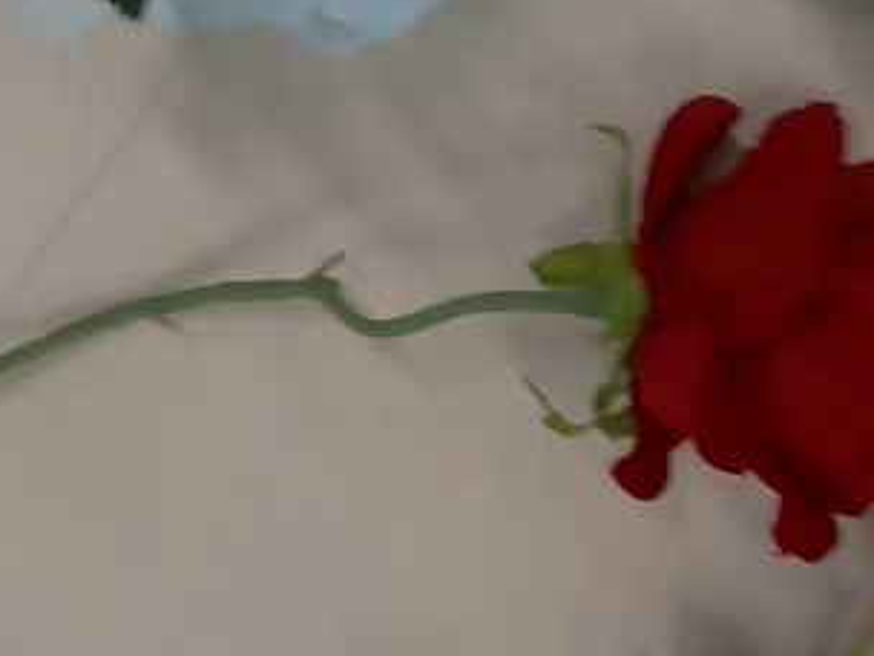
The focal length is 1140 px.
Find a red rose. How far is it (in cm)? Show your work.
Location: (817, 326)
Endpoints: (780, 548), (819, 104)
Size in the image = sqrt((819 - 780)^2 + (548 - 104)^2) = 446 px
True size: about 8.2 cm
Depth = focal length * true size / size in the image = 1140 * 8.2 / 446 = 21.0 cm
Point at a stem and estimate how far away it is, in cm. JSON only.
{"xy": [317, 289], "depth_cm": 28.4}
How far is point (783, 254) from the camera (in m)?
0.196
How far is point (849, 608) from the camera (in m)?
0.270
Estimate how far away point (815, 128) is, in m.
0.201
